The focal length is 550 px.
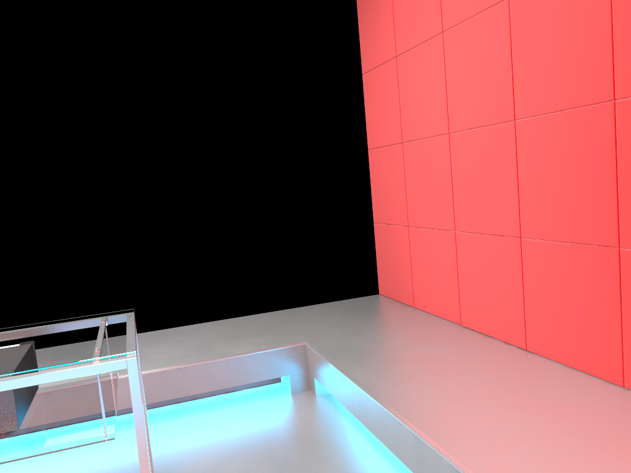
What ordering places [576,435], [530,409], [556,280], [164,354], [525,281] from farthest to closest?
[164,354] → [525,281] → [556,280] → [530,409] → [576,435]

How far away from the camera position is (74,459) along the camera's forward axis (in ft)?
7.51

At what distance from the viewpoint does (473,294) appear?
273 cm

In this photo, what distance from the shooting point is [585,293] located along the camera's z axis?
6.70 feet

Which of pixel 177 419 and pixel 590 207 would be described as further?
pixel 177 419

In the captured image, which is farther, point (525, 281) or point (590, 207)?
point (525, 281)

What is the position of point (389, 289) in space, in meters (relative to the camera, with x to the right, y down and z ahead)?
(0.49, 0.35, 3.64)

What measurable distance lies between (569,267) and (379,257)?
171 cm

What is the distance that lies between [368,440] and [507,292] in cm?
91

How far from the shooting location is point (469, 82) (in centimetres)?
256

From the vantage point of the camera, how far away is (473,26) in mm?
2488

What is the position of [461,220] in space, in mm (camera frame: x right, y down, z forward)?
(735, -82, 2757)

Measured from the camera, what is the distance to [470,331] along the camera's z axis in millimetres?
2763

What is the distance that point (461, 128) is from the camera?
267 centimetres

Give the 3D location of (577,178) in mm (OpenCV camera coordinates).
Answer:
(966, -213, 2019)

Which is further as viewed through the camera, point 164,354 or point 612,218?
point 164,354

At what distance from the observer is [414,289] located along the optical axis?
331 cm

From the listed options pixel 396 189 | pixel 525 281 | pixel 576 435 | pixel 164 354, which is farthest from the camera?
pixel 396 189

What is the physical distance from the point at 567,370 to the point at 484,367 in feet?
1.02

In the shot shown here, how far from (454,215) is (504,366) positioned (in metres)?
0.86

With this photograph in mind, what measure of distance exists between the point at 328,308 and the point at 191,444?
139 centimetres

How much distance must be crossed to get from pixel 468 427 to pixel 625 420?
1.56ft

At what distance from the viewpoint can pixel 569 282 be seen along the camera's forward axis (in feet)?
6.94
